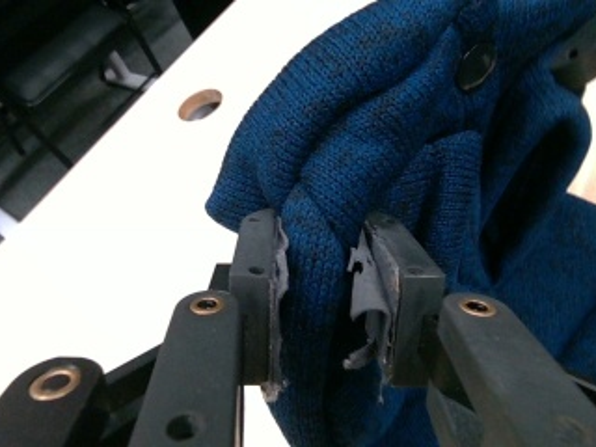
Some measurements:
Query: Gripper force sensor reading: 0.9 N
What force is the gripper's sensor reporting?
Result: 0.9 N
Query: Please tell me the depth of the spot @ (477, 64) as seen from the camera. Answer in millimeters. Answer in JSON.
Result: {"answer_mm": 107}
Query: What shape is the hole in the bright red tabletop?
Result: The hole is round, but the tabletop is white.
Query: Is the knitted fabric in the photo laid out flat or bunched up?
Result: It is bunched up, with folds and creases.
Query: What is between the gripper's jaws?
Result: Part of a blue knitted garment.
